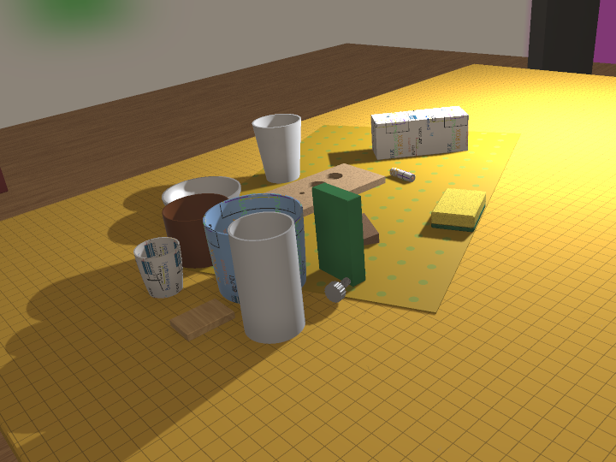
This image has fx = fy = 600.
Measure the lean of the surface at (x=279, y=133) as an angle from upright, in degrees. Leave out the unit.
7
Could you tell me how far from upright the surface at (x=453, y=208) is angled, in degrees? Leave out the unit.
90
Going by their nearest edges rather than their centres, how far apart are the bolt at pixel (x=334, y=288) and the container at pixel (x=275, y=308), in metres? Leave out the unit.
0.037
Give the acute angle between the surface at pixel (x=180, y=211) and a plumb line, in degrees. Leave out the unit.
0
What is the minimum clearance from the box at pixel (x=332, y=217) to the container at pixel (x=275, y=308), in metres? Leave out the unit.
0.078
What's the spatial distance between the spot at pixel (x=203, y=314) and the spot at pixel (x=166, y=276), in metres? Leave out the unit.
0.080
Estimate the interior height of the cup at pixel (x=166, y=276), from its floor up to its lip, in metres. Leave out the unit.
0.058
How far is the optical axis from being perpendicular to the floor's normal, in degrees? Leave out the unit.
26
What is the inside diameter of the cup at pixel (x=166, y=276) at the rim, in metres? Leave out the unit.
0.053
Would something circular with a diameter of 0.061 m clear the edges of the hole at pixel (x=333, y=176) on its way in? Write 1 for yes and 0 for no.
0
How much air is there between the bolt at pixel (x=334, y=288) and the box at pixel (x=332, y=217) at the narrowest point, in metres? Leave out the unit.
0.006
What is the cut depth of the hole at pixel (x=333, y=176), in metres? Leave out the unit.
0.009
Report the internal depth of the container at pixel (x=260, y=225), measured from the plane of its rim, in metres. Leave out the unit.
0.122
